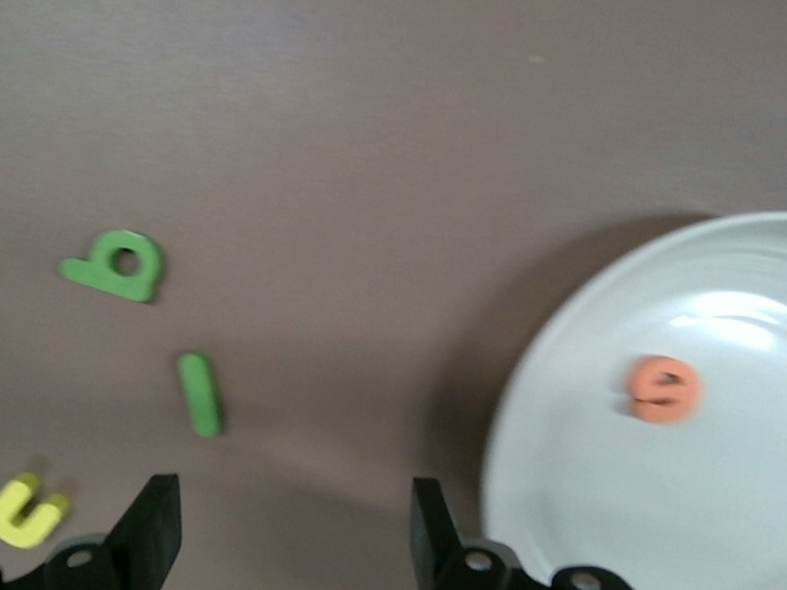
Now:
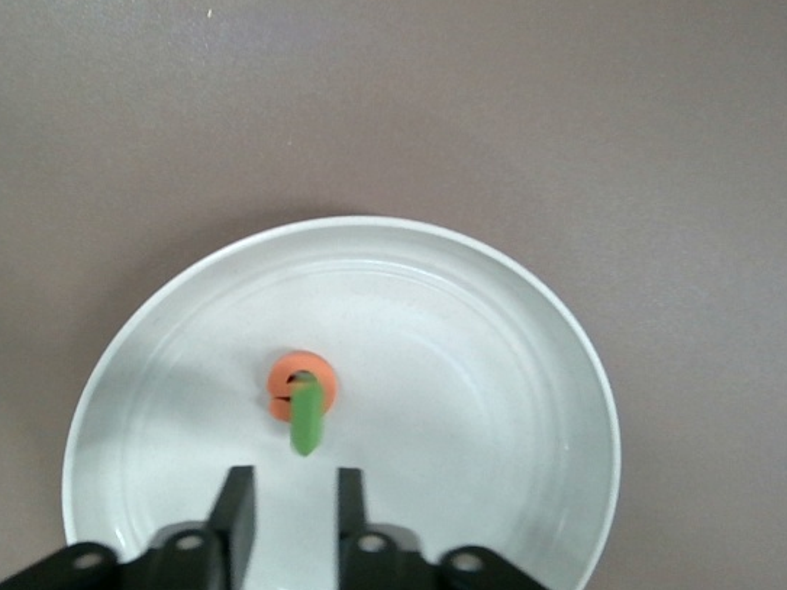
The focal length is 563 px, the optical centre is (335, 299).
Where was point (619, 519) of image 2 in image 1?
out of view
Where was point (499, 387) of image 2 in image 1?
out of view
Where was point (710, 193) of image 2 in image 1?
out of view
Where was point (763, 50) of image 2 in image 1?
out of view
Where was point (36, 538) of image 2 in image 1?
hidden
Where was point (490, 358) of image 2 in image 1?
out of view
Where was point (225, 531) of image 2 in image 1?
on the gripper
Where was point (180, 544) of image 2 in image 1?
on the gripper
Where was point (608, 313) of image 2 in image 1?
out of view
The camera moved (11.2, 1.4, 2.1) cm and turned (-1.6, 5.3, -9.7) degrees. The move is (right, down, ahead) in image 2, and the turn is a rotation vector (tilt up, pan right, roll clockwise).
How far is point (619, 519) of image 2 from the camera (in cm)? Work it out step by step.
Same point in image 1: out of view, so can't triangulate
Estimated depth ≈ 23.9 cm
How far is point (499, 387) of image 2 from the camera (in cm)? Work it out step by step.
Same point in image 1: out of view, so can't triangulate
Estimated depth ≈ 21.5 cm
